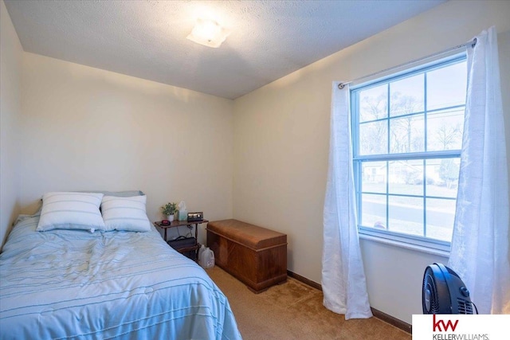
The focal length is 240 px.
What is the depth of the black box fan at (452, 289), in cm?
105.6
